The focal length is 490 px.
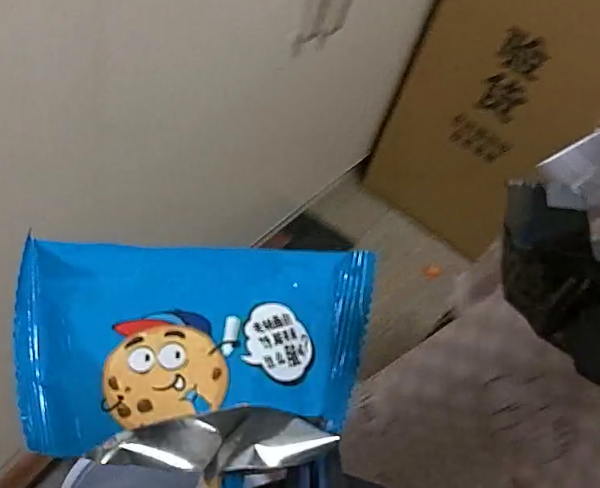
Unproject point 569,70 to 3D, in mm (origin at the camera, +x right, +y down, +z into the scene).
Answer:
(581, -402, 924)

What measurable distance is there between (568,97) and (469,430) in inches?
36.00

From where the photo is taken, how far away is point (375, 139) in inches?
52.05

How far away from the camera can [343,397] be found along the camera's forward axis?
0.112m

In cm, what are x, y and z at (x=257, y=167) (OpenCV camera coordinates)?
(-7.1, -13.1, 82.5)

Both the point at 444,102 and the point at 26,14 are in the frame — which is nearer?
the point at 26,14

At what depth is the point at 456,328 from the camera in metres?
0.342

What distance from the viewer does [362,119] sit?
3.713 feet

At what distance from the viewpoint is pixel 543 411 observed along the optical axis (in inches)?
11.23

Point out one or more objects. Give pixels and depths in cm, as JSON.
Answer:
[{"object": "blue cookie wrapper", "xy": [191, 364], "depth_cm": 9.9}, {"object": "cardboard box", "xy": [512, 99], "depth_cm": 103.3}]

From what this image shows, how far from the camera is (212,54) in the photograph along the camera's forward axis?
1.769 feet

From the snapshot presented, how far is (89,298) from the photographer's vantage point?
0.103 m

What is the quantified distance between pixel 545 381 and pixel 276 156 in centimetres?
66.7

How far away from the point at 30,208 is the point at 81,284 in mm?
389

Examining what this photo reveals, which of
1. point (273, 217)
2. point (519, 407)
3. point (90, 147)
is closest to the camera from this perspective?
point (519, 407)

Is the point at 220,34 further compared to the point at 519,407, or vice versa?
the point at 220,34

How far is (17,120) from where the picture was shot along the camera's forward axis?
35.6 cm

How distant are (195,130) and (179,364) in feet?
1.790
